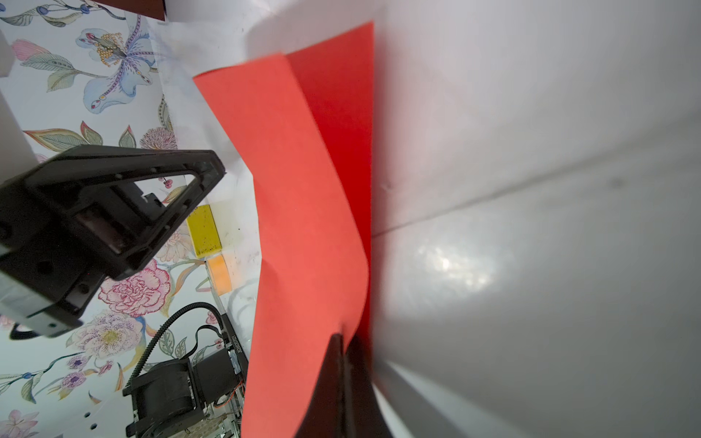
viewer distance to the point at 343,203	0.071 metres.
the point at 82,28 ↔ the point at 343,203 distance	0.684 metres.
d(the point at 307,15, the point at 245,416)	0.223 metres.
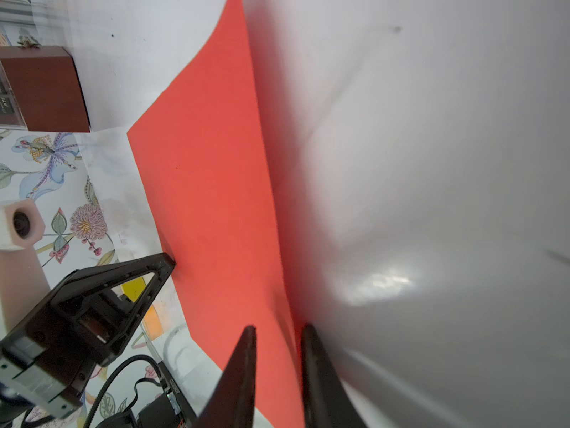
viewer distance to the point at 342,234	0.071 metres.
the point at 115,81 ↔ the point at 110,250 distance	0.599 metres.
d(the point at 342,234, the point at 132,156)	0.218 metres.
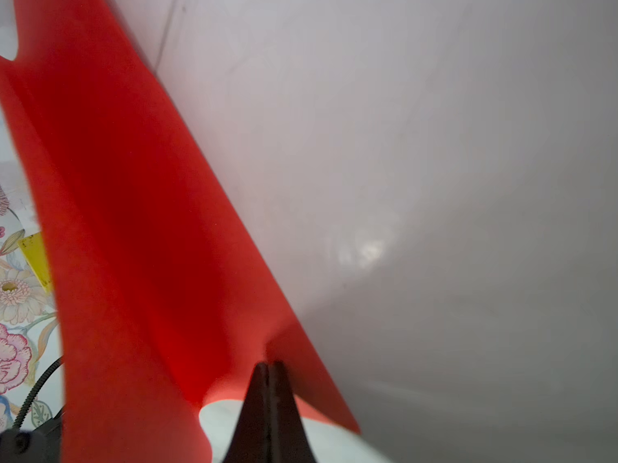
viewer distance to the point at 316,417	0.095 metres.
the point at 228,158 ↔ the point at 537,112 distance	0.055 metres.
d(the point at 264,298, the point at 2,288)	0.720 metres.
